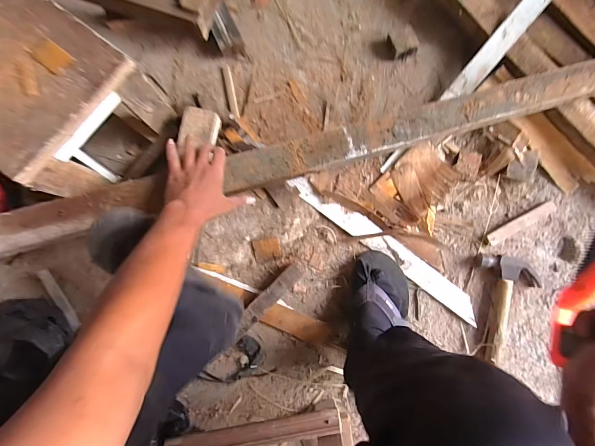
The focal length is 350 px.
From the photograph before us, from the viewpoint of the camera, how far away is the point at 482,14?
2.168ft

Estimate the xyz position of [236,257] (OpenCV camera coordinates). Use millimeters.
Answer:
(-118, 68, 698)

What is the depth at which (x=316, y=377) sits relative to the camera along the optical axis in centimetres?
67.7

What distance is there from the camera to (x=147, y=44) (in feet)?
2.448

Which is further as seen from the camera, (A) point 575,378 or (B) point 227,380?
(B) point 227,380

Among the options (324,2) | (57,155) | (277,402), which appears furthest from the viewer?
(324,2)

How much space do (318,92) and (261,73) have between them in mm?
125

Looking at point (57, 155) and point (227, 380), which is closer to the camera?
point (57, 155)

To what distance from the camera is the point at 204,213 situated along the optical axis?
1.678 ft

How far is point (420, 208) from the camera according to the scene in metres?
0.692

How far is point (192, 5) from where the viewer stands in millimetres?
652

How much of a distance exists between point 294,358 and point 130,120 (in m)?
0.566

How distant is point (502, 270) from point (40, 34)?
2.817 feet

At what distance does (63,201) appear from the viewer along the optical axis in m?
0.574

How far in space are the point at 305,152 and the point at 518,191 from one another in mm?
478

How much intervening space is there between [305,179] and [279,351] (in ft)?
1.117

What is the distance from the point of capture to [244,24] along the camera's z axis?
2.433 feet

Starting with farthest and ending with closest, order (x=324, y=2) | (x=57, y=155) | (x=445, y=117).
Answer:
(x=324, y=2)
(x=445, y=117)
(x=57, y=155)

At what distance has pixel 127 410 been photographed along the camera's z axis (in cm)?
27.1

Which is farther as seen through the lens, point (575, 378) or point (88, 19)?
point (88, 19)

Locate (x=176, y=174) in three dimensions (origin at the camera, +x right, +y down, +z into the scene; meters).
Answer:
(-0.183, -0.074, 0.551)

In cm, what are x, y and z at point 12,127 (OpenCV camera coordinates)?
(-38.0, -12.8, 49.9)

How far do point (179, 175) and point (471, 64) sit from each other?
598 millimetres
